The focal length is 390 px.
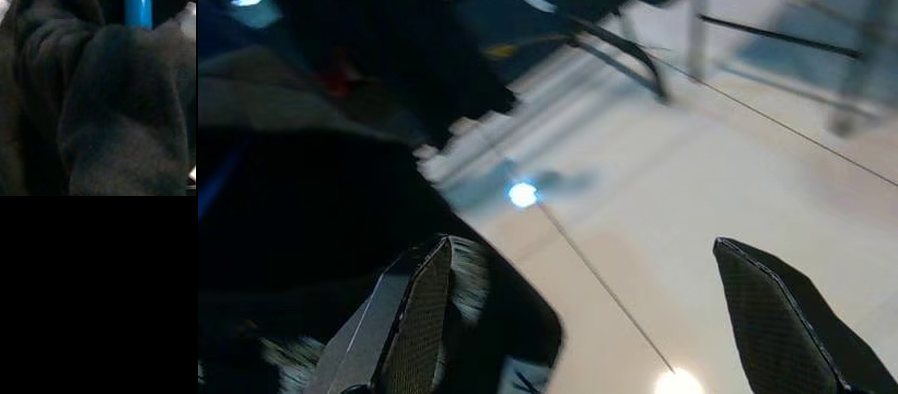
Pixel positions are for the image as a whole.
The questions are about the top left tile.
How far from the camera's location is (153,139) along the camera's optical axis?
7.0 cm

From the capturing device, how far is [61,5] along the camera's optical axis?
0.14 meters

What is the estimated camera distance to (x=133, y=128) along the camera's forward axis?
7.1 centimetres

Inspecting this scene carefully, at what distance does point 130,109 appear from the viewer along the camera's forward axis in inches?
2.81

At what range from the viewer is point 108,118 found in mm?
72

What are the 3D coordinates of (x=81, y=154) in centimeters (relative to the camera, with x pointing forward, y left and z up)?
(7.3, 0.3, -1.1)

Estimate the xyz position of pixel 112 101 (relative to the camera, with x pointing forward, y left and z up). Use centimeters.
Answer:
(7.3, -0.3, -0.1)

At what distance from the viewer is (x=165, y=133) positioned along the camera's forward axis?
0.07 metres

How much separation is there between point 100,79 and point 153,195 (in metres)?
0.02

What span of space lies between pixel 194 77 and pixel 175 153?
0.02 metres

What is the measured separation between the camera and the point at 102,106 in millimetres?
73

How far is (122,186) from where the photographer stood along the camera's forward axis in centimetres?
7.0

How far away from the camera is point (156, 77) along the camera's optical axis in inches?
2.76

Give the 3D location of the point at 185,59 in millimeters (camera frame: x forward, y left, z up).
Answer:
(75, -17, 8)
